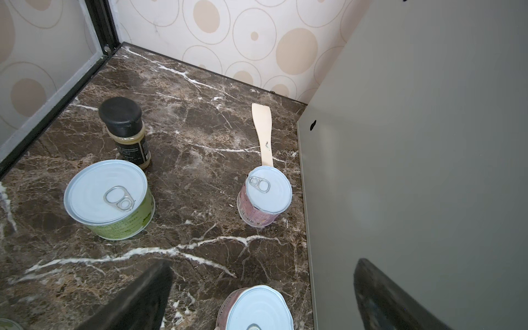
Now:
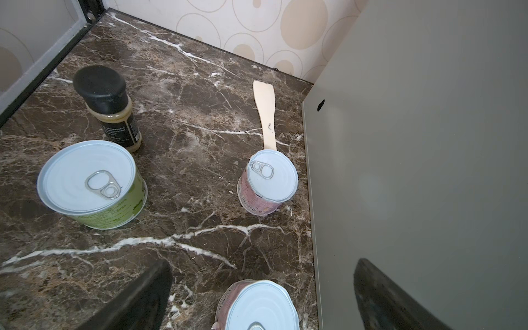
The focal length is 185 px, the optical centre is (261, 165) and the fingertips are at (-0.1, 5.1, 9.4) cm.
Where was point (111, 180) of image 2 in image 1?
[126, 194]
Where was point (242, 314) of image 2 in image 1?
[241, 316]
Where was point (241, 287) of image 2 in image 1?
[240, 292]
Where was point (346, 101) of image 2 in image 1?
[337, 120]
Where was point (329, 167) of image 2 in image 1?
[321, 181]
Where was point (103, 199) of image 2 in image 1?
[118, 211]
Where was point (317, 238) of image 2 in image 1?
[312, 248]
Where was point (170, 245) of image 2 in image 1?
[175, 254]
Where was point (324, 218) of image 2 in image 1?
[318, 229]
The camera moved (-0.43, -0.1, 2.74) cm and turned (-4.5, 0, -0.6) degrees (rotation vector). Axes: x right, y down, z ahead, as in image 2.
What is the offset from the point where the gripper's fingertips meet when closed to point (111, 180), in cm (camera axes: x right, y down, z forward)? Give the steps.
Match in image 1: (126, 194)
Lens distortion: small
Corrected for the turn = (126, 194) rotated by (4.5, 0, 0.6) degrees = (127, 178)
Disparity in x = 127 − 111 = 16 px
Pixels from centre = 127 − 261 = -134 px
Depth = (focal length × move right − pixels from centre × move ahead) / disparity = (185 × (-0.43) − (-134) × 2.74) / 16 = (-79.55 − (-367.16)) / 16 = 287.61 / 16 = 18.0 cm
Right of the camera = (x − centre x) × depth / focal length = (111 − 261) × 18.0 / 185 = -14.6 cm
Down from the camera = (y − centre y) × depth / focal length = (180 − 165) × 18.0 / 185 = 1.5 cm
From the fingertips = (right, down, depth) − fingertips = (-14.6, 1.5, 18.0) − (-0.1, 5.1, 9.4) = (-14.5, -3.6, 8.6) cm
Is that point where the fingertips would close? no
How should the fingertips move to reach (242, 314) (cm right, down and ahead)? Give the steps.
Match in image 1: (241, 316)
Lens distortion: small
Corrected for the turn = (241, 316) rotated by (4.5, 0, 0.6) degrees = (241, 293)
Disparity in y = 293 − 314 = -21 px
Pixels from centre = 293 − 165 = 128 px
Depth = (focal length × move down − pixels from centre × move ahead) / disparity = (185 × (-0.1) − 128 × 2.74) / (-21) = (-18.5 − 350.72) / (-21) = -369.22 / (-21) = 17.6 cm
Right of the camera ≈ -1.8 cm
Down from the camera ≈ 13.3 cm
From the fingertips = (right, down, depth) − fingertips = (-1.8, 13.3, 17.6) − (-0.1, 5.1, 9.4) = (-1.7, 8.2, 8.2) cm
Is that point where the fingertips would close? no
